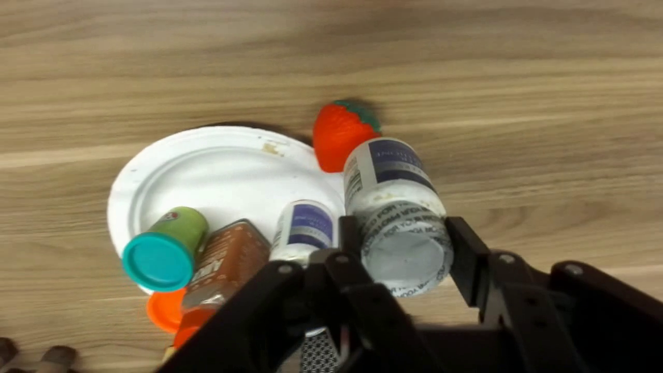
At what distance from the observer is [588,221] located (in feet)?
1.044

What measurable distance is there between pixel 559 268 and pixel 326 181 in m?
0.182

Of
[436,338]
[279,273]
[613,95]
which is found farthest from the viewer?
[613,95]

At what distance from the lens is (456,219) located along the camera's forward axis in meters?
0.160

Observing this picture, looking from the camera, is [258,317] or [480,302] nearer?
[258,317]

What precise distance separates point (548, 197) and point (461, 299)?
0.436ft

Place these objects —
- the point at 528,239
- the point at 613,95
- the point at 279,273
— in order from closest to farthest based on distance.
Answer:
the point at 279,273 → the point at 613,95 → the point at 528,239

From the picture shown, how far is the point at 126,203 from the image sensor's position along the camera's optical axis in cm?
29.2

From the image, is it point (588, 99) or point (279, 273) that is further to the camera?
point (588, 99)

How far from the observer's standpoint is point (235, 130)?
0.258 metres

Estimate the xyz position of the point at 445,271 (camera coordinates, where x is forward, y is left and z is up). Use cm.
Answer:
(15.5, -4.6, -3.4)

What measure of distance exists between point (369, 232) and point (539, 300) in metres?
0.067

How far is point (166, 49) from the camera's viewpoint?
25.1 cm

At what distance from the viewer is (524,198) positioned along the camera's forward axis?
30.8 cm

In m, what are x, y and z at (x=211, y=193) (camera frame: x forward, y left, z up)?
(0.309, 0.099, -0.004)

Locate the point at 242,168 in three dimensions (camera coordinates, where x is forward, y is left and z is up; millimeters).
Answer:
(295, 70, 16)

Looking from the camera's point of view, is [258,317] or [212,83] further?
[212,83]

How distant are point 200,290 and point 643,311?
242 millimetres

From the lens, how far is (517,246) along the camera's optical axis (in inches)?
13.20

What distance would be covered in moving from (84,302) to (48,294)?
0.034 metres

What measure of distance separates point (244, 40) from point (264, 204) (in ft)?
0.423

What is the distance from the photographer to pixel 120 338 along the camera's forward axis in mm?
420

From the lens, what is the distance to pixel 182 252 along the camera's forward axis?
272mm
